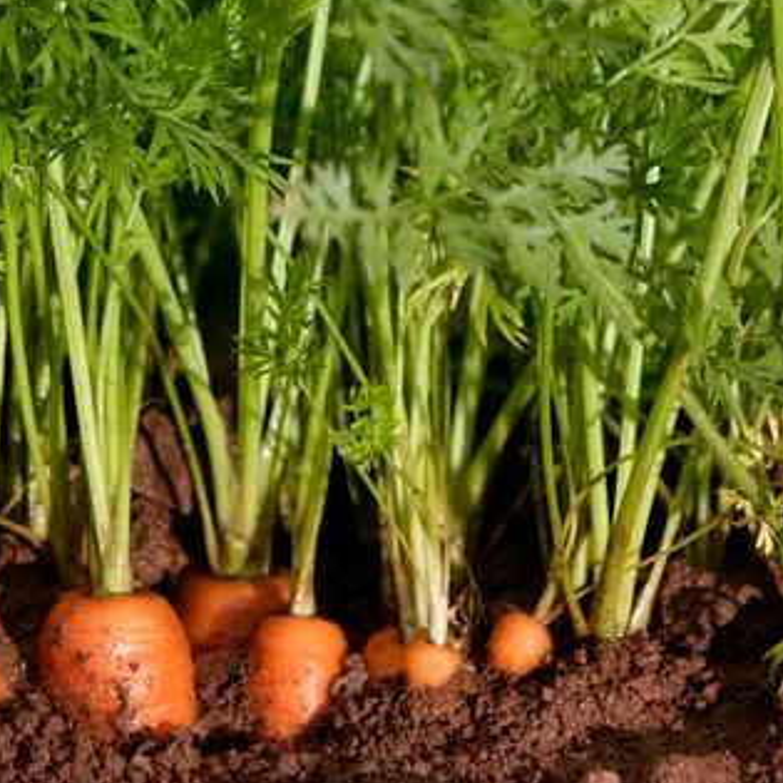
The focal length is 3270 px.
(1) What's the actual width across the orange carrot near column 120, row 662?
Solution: Around 3.6 cm
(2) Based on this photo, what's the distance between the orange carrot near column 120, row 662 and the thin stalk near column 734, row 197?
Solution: Around 18.9 cm
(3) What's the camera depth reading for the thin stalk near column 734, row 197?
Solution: Around 75.9 cm
